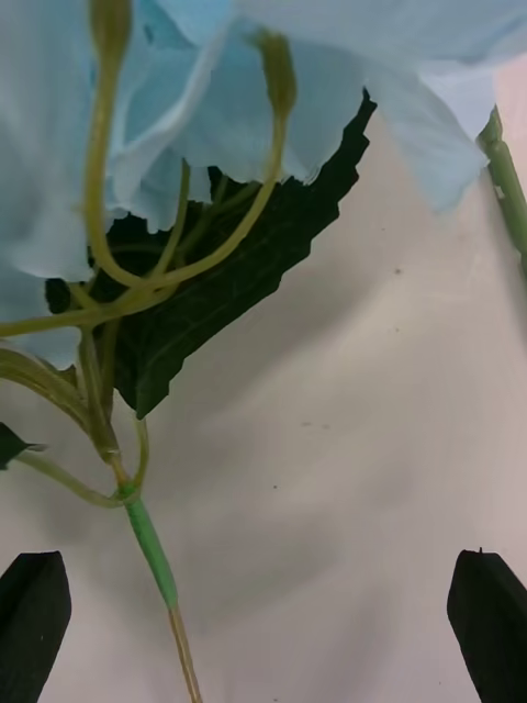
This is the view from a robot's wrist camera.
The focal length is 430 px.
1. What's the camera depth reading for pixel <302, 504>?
12.4 centimeters
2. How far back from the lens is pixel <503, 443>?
13.1 centimeters
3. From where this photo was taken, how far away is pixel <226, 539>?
12.2 centimeters
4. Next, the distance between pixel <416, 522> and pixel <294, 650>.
5.4 centimeters
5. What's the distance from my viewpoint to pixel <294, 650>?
12.9 centimeters
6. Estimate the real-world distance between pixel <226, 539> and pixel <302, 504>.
2.4 centimeters
